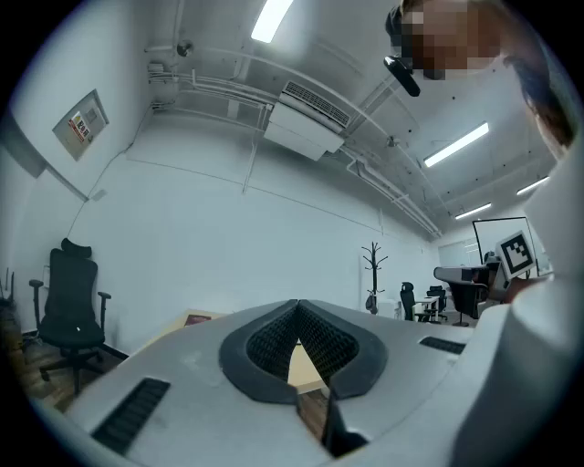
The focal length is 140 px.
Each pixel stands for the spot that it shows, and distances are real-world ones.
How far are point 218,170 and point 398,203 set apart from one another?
3197mm

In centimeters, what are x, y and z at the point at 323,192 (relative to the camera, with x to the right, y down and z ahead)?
(43.5, -59.9, 200.7)

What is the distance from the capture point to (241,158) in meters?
1.567

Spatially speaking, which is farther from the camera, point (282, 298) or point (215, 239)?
point (282, 298)

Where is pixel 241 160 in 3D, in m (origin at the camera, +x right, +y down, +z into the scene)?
(-0.669, -0.903, 1.559)

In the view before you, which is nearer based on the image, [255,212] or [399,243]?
[255,212]

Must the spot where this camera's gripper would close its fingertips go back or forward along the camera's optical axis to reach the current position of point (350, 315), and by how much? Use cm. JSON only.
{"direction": "back", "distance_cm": 3.3}

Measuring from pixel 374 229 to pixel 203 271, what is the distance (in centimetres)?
263.7

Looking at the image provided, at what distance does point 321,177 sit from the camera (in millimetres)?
2096

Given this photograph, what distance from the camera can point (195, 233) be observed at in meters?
1.154

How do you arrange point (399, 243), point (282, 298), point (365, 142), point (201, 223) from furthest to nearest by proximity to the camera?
point (399, 243), point (365, 142), point (282, 298), point (201, 223)

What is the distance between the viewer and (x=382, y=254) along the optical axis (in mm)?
2239

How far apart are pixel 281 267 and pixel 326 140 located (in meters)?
1.658

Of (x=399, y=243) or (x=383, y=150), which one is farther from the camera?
(x=399, y=243)

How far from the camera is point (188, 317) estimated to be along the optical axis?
2.140 ft

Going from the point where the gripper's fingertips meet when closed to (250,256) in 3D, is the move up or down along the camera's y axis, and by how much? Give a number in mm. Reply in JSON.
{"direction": "down", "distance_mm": 189}

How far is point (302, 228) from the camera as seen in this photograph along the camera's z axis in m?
1.677

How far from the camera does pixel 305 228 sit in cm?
169.5

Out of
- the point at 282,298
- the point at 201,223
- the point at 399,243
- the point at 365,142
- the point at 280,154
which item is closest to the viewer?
the point at 201,223

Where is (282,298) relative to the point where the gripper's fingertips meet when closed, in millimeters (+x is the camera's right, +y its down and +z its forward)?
(-133, 631, 1230)

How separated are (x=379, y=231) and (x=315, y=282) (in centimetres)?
170.4

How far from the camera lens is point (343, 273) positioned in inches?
69.13

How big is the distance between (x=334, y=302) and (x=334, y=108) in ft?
7.744

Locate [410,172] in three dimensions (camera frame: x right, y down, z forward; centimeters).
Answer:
(282.4, -146.5, 263.2)

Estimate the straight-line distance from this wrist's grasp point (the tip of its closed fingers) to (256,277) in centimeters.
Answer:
130.6

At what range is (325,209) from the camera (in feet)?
6.324

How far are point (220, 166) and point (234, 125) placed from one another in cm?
81.7
